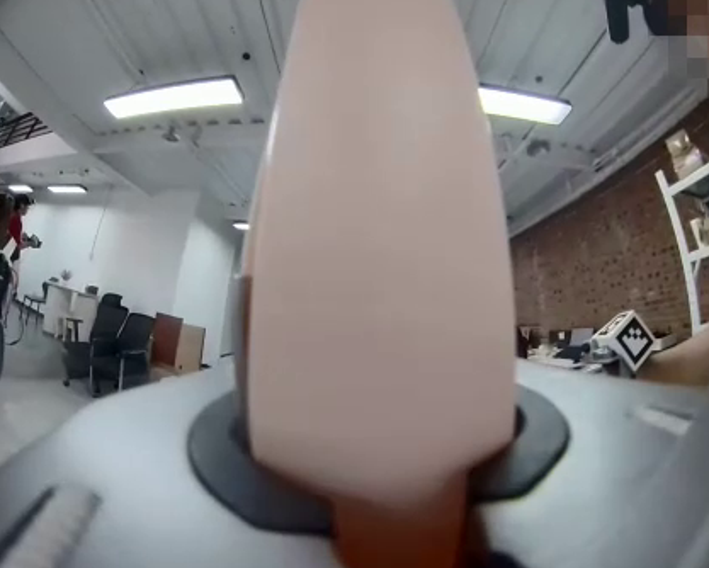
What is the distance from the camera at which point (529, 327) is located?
3.40 metres

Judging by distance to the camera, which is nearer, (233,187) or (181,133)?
(181,133)

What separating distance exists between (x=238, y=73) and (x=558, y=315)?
168.23 inches

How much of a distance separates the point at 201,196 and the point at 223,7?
2844mm

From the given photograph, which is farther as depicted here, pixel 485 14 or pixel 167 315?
pixel 167 315

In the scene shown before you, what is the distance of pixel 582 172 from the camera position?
2.17 m

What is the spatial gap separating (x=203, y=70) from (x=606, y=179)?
397.9 centimetres

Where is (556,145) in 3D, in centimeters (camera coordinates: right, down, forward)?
(212.6, -132.8, 193.9)

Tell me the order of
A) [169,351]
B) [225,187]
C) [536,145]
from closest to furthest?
[536,145] < [169,351] < [225,187]

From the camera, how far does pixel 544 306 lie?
3.08 metres

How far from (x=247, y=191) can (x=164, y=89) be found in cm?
236.4

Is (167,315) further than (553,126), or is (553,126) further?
(167,315)

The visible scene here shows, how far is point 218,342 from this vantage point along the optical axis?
167.37 inches

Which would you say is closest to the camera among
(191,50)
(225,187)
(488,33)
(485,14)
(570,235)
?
(485,14)

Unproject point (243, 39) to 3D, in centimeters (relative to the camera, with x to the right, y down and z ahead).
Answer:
(-77.3, -153.8, 112.0)

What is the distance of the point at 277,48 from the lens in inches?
47.44

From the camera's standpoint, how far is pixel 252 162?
2674mm

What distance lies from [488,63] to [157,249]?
14.047ft

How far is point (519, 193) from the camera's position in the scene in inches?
118.65

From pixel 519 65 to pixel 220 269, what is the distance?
15.424 feet

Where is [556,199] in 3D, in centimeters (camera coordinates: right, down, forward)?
(270.2, -98.5, 270.7)

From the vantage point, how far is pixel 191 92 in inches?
45.13

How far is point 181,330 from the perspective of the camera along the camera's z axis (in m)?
2.97
